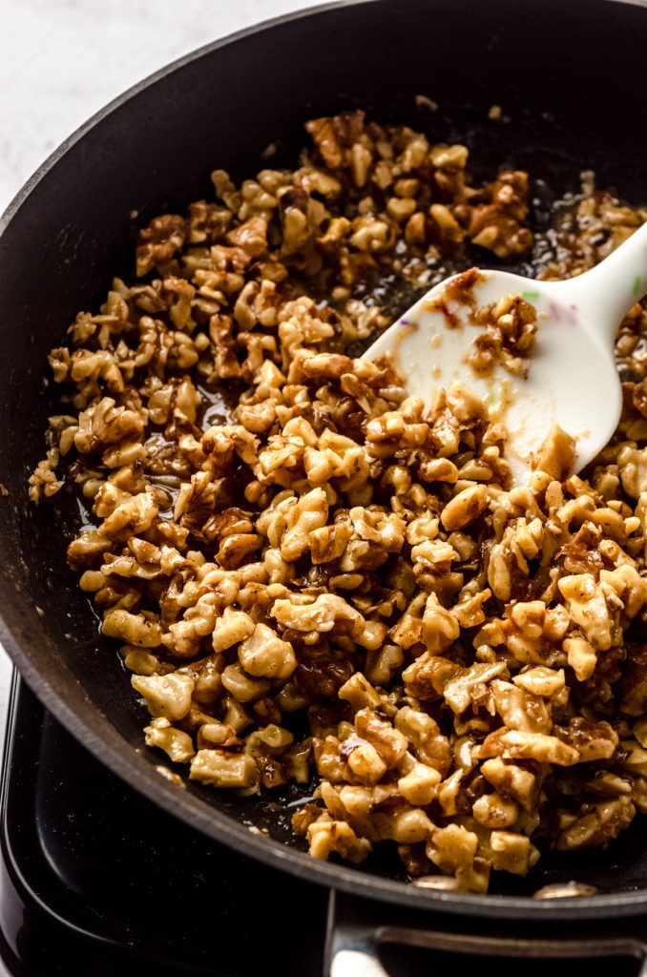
Measure longest side of the toasted walnut piece at [527, 747].
a) 0.01 metres
b) 0.02 metres
b) 0.02 metres
